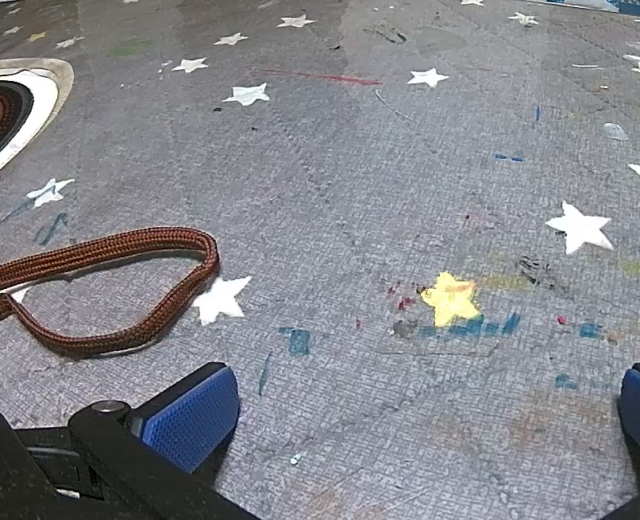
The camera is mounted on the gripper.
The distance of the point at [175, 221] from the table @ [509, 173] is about 0.141 metres.
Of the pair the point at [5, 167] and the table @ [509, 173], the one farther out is the point at [5, 167].
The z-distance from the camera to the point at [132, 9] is 0.516 metres.
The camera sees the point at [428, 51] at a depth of 0.351 metres.
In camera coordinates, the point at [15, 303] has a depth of 0.202 metres.
